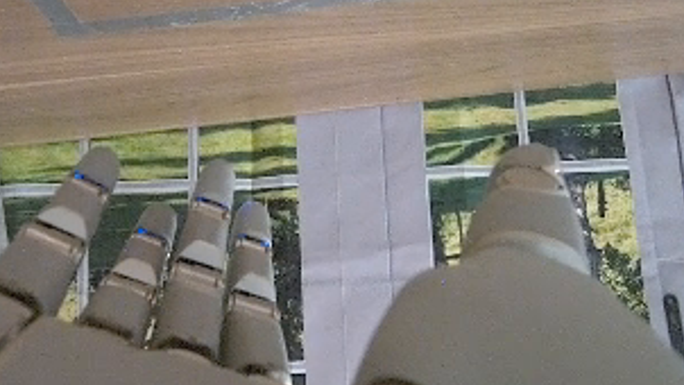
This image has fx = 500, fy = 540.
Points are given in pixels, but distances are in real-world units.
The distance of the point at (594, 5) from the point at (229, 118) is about 352mm.
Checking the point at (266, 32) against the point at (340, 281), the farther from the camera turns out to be the point at (340, 281).
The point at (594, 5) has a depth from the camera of 445mm.
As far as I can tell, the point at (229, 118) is 572mm from the camera.
